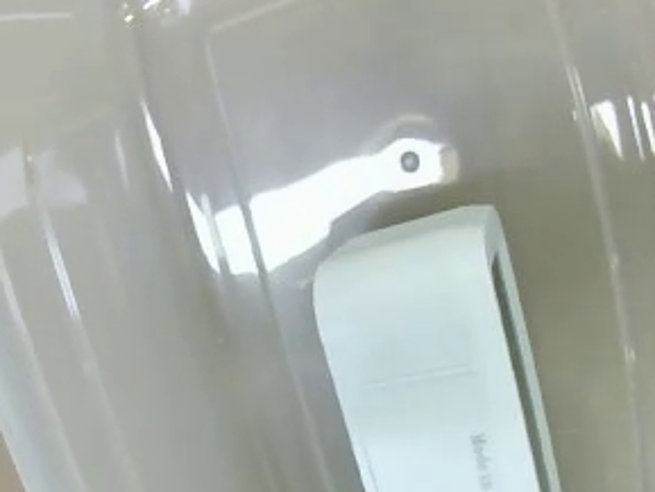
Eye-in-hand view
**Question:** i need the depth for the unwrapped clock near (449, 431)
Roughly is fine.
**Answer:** 21 centimetres

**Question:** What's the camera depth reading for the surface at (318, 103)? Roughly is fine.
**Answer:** 27 centimetres

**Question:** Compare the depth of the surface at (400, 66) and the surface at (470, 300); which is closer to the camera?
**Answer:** The surface at (470, 300)

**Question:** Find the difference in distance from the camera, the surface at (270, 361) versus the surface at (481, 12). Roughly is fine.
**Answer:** 4 centimetres

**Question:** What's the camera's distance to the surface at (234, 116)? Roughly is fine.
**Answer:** 28 centimetres

